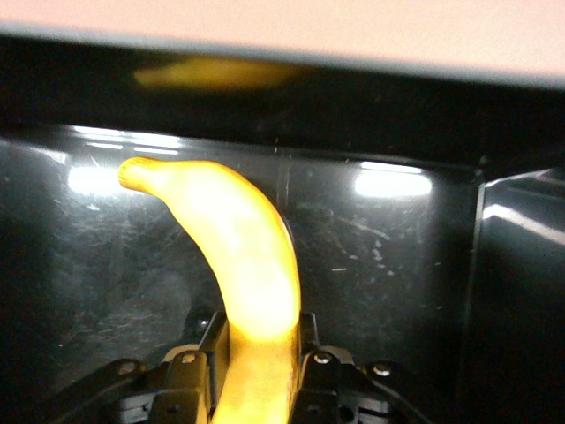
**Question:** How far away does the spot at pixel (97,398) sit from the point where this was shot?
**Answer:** The camera is 96 mm from the spot at pixel (97,398).

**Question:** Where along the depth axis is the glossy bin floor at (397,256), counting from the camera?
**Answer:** Depth: 195 mm.

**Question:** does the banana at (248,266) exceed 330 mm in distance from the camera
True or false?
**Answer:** false

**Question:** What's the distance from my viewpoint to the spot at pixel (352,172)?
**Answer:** Its depth is about 195 mm.

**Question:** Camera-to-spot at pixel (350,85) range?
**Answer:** I'd estimate 109 mm.

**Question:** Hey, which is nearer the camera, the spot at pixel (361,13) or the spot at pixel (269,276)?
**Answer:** It's the spot at pixel (269,276).

